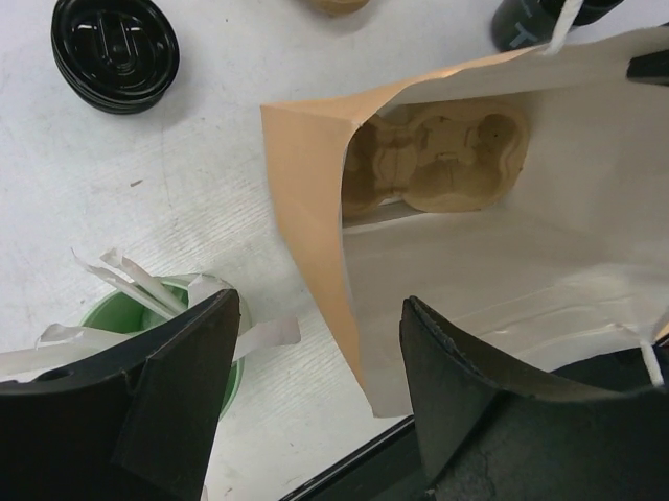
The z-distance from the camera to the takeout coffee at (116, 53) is 0.334 meters.
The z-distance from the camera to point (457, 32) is 0.456 meters.
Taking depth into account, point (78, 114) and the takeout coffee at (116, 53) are 0.095 meters apart.
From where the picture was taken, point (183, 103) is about 0.408 meters away.
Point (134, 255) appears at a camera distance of 0.399 meters.
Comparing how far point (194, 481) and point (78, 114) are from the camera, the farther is point (78, 114).
